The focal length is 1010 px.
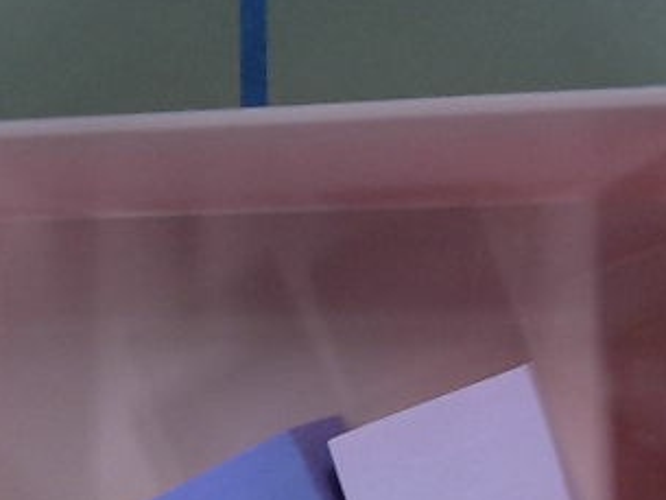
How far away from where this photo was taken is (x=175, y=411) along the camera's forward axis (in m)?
0.368

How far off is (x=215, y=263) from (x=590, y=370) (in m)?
0.139

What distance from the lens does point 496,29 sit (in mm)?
352

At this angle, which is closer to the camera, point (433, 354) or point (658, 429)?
point (658, 429)

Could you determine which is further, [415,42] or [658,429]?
[415,42]

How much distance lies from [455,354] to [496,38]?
0.366 feet

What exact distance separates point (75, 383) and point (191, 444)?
50mm

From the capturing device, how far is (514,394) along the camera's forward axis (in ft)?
0.914

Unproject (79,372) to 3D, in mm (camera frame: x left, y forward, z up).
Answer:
(92, 378, -45)

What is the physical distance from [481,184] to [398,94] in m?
0.056

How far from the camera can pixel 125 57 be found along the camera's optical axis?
387 mm

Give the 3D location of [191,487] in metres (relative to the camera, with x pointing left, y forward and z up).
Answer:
(0.042, 0.299, -0.070)

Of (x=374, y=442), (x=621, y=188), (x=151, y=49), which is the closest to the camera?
(x=374, y=442)

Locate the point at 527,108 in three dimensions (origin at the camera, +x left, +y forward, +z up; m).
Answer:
(-0.047, 0.244, 0.035)

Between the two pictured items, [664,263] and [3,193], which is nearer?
[664,263]

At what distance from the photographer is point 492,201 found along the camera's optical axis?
13.54 inches

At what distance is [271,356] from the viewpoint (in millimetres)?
360

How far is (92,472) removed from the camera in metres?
0.374

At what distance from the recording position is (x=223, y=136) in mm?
273

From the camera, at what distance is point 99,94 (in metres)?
0.389

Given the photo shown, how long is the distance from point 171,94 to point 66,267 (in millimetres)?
74

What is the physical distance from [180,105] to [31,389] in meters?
0.118

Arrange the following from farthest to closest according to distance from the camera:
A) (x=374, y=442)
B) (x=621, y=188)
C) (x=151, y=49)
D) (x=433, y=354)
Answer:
(x=151, y=49)
(x=433, y=354)
(x=621, y=188)
(x=374, y=442)
